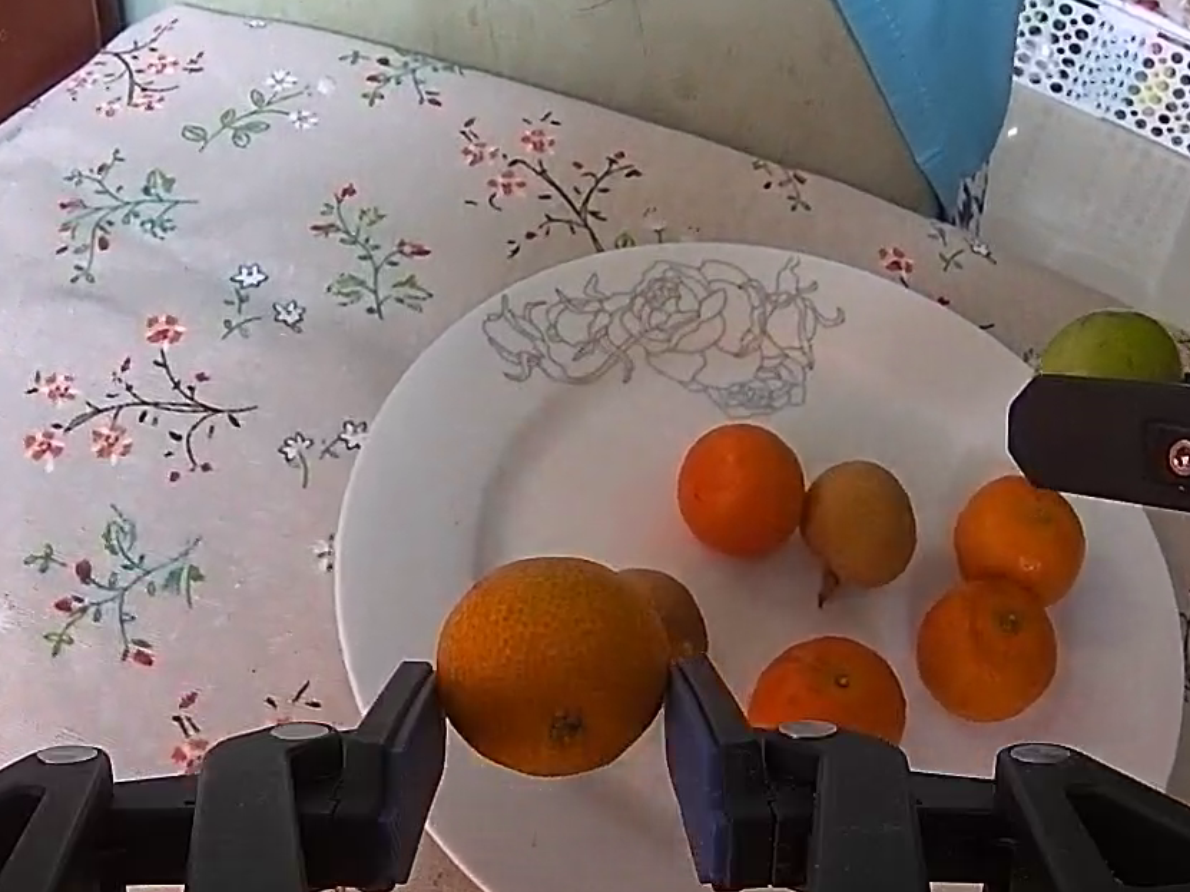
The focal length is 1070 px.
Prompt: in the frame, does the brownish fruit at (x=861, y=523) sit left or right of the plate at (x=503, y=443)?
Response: right

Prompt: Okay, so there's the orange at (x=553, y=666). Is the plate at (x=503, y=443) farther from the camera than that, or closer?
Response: farther

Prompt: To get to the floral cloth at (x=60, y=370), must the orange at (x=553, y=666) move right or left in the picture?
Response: left

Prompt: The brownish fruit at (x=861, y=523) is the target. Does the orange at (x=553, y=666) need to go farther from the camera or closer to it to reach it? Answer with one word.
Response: farther

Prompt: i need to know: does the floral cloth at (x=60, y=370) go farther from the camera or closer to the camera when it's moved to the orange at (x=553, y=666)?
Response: closer

